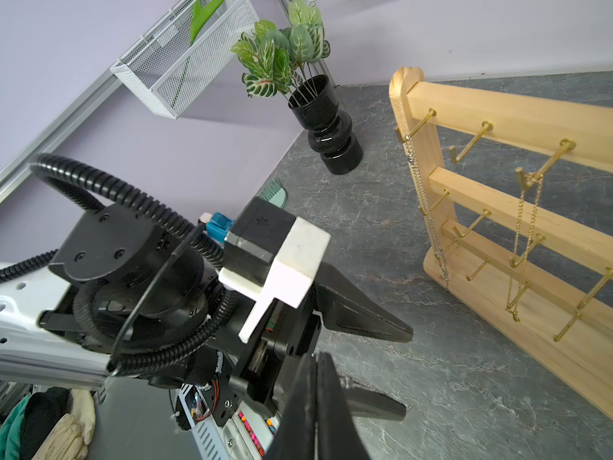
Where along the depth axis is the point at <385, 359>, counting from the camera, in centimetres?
Approx. 35.9 centimetres.
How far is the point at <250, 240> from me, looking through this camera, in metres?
Approx. 0.113 metres.
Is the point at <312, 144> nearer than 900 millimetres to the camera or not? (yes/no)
Yes.
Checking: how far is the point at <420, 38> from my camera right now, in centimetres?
Approx. 56.2 centimetres.
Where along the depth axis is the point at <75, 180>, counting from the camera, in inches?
Approx. 5.0 inches.
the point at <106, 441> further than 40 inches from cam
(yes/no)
No.
